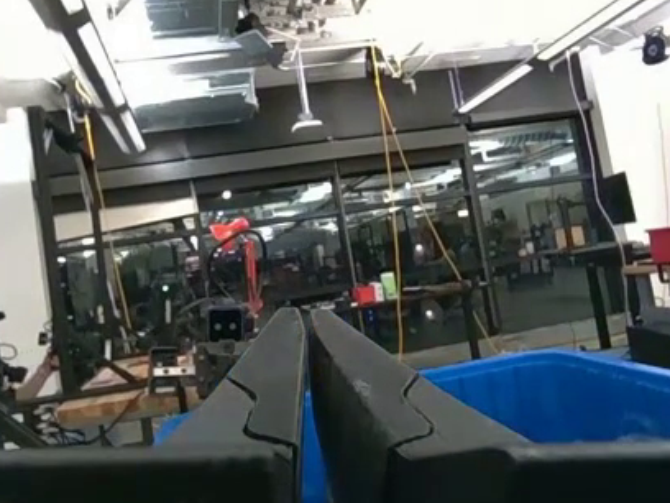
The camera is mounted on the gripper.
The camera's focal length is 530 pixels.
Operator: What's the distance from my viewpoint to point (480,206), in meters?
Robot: 5.760 m
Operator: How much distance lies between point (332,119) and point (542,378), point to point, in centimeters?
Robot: 521.1 cm
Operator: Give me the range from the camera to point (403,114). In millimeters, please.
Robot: 5728 mm
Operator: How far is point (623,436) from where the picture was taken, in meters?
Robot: 0.532 m
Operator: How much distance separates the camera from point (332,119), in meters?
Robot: 5.608 m
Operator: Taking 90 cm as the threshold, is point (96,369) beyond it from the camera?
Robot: Yes
